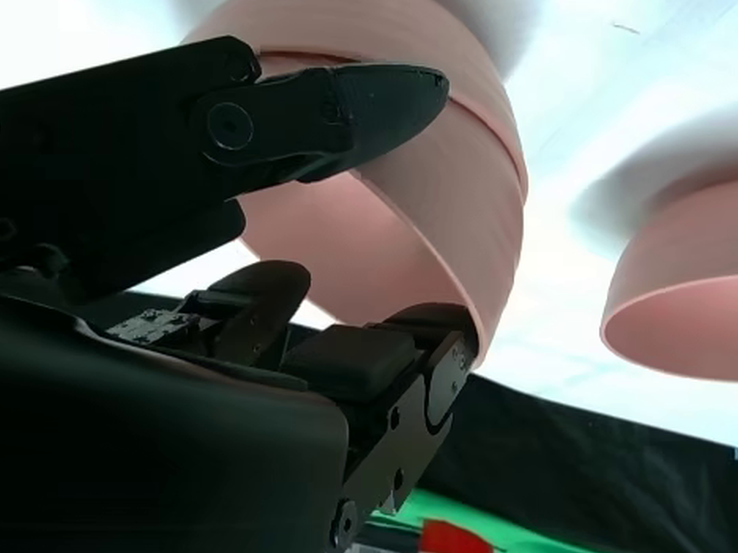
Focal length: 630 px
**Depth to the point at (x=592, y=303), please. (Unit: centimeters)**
38.2 centimeters

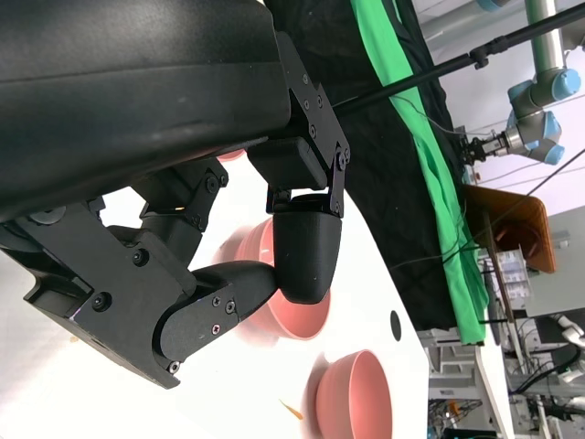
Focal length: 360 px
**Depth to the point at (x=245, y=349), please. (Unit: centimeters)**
32.7 centimeters

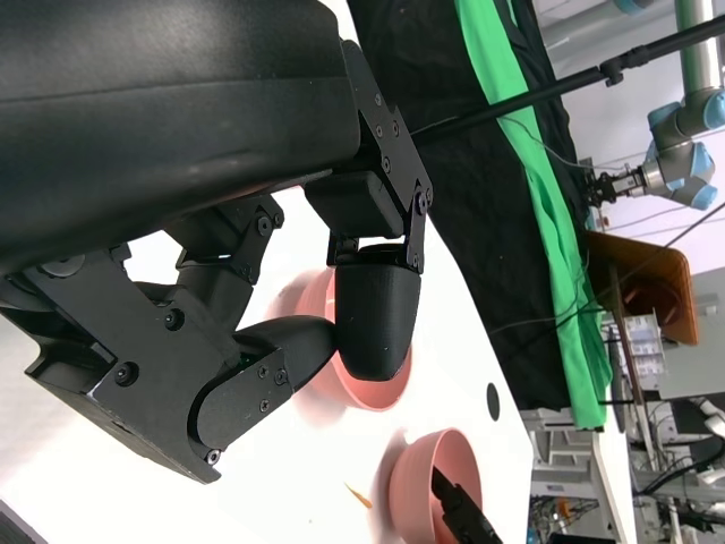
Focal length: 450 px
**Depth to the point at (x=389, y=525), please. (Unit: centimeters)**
39.3 centimeters

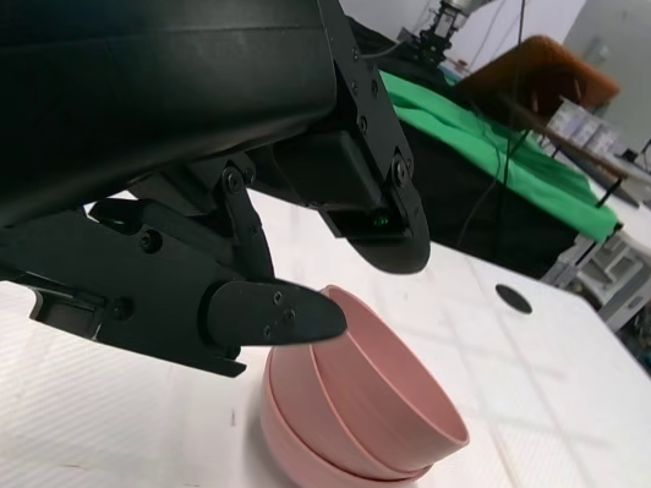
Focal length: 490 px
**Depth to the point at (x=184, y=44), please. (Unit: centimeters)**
6.4 centimeters

